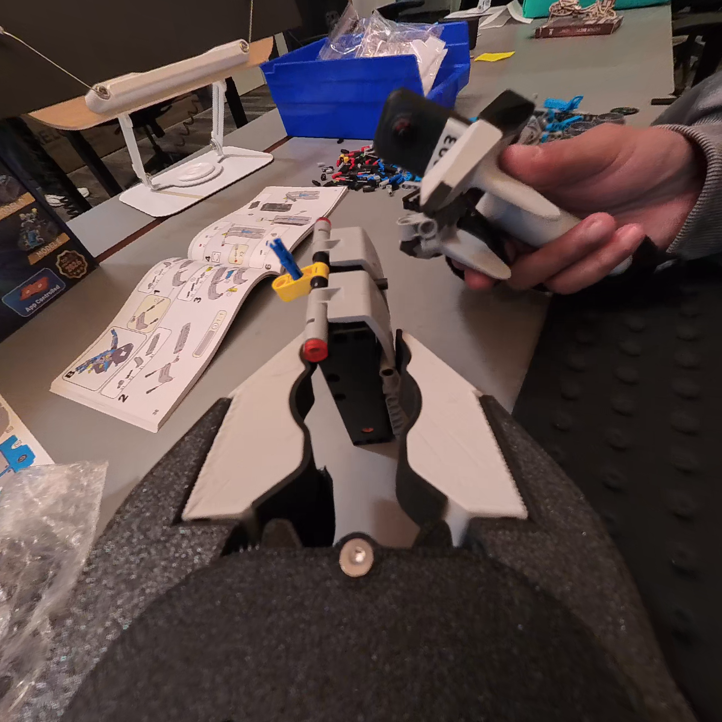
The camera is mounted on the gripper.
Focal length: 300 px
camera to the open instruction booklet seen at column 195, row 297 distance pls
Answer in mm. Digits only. 281
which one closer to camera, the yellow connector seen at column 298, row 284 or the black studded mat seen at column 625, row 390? yellow connector
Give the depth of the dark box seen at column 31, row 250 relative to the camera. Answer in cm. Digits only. 30.9
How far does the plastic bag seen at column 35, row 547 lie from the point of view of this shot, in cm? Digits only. 14.4
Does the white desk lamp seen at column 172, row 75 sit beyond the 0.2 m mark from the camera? yes
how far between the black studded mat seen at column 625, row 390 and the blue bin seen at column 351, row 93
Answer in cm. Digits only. 54.6
